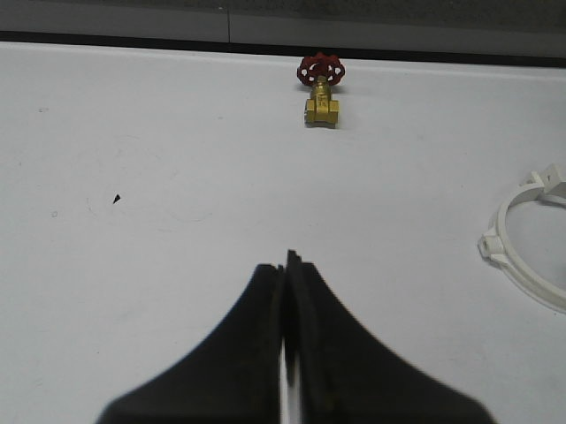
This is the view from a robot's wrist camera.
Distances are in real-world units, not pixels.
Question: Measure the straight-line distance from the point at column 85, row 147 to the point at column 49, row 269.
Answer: Approx. 13.3 centimetres

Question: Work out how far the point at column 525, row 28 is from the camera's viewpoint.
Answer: Approx. 50.8 centimetres

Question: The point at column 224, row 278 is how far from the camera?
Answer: Approx. 34.6 centimetres

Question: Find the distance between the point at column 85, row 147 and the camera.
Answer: Approx. 42.6 centimetres

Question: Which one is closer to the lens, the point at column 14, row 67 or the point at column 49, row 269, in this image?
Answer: The point at column 49, row 269

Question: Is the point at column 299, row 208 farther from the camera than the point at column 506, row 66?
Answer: Nope

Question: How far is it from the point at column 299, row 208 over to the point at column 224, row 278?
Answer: Approx. 9.4 centimetres

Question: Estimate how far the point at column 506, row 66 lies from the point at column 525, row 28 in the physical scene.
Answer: Approx. 4.7 centimetres

